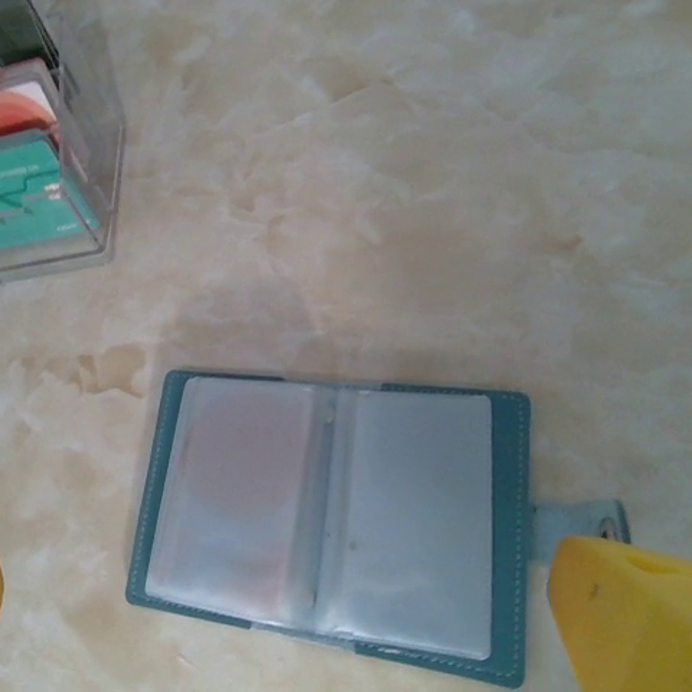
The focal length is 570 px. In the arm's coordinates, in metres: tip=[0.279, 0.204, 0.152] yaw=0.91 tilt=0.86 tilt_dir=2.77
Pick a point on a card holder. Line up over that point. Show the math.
Card holder: pixel (330, 526)
Where the gripper would land: (384, 568)
Gap right in the picture ≈ -0.019 m
Gap up in the picture ≈ 0.015 m
Picture right, in the arm's axes = (cos(yaw), sin(yaw)) = (cos(0.91), sin(0.91)) = (0.614, 0.790)
Picture up, in the arm's axes = (-sin(yaw), cos(yaw)) = (-0.790, 0.614)
Move = gap right × picture right + gap up × picture up = -0.019 × (0.614, 0.790) + 0.015 × (-0.790, 0.614) = (-0.024, -0.006) m
New position = tip + move = (0.279, 0.204) + (-0.024, -0.006) = (0.255, 0.198) m
Length of the move = √((-0.024)² + (-0.006)²) = 0.025 m
Lined up before the move (within 0.02 m)? 0.025 ≥ 0.02, so no
